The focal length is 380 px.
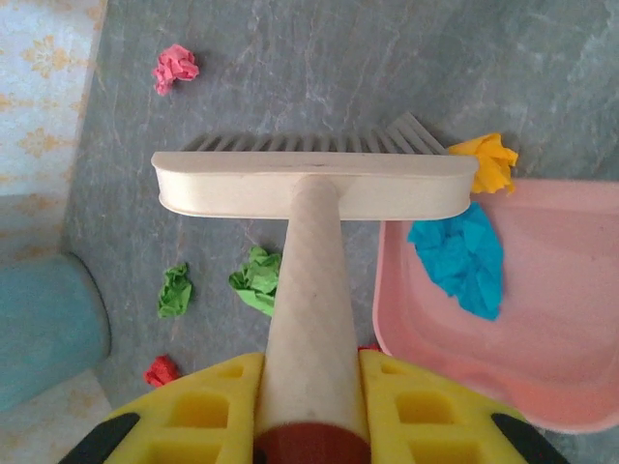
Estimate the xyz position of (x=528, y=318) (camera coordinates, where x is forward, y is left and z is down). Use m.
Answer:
(0.219, -0.126, 0.052)

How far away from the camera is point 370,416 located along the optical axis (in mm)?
70

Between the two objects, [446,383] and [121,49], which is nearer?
[446,383]

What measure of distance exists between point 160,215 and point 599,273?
1.395ft

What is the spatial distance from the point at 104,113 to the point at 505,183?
19.16 inches

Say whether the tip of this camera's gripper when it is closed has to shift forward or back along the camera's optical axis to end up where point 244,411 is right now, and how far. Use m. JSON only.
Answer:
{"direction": "back", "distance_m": 0.025}

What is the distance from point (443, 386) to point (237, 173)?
0.125 metres

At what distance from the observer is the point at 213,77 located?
0.345 meters

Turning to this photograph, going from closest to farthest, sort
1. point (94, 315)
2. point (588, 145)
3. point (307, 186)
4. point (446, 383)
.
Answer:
1. point (446, 383)
2. point (307, 186)
3. point (588, 145)
4. point (94, 315)

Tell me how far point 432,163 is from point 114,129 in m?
0.445

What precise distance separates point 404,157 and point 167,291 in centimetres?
36.2

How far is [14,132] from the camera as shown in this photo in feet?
1.720

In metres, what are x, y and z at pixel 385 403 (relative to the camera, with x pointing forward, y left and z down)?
(0.070, -0.013, 0.033)

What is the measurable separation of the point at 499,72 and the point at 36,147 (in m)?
0.627

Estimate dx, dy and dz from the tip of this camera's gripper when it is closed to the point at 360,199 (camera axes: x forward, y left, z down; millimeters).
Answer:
(80, -21, -49)

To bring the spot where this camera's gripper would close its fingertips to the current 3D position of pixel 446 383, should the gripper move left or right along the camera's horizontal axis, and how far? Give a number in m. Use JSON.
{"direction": "right", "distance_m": 0.026}

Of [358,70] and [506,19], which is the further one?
[358,70]

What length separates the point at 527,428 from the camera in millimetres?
64

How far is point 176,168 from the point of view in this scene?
17.3 cm

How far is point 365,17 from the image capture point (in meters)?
0.243

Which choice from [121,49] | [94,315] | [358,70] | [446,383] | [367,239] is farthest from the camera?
[94,315]

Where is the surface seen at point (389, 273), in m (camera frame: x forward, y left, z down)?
(0.254, -0.051, 0.030)

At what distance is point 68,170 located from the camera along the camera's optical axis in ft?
2.022

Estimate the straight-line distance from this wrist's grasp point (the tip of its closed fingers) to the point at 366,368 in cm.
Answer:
1.7

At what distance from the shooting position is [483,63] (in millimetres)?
207

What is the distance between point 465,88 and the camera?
0.216 meters

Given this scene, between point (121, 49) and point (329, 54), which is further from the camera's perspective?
point (121, 49)
